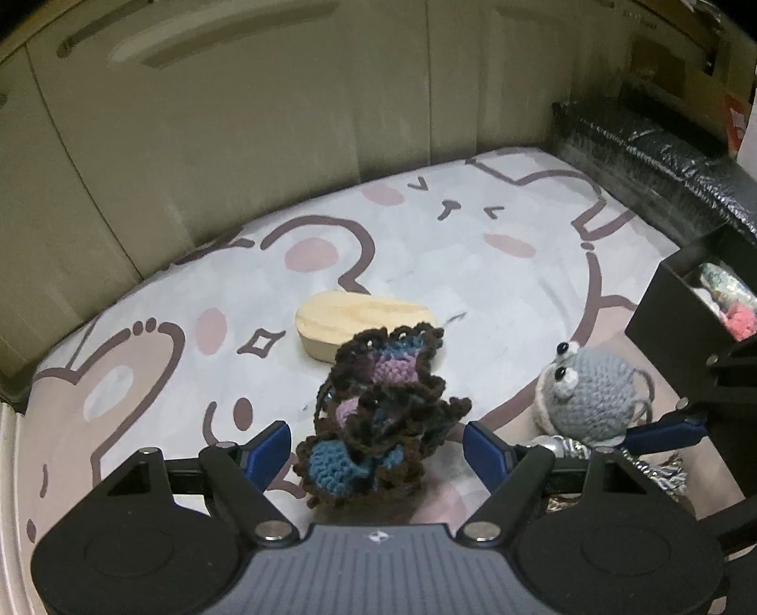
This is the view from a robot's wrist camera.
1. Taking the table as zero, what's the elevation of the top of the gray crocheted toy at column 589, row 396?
5.6 cm
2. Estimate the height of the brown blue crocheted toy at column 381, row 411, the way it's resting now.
7.2 cm
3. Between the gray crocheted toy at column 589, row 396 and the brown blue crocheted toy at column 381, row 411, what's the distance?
9.6 cm
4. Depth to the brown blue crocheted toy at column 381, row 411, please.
13.4 cm
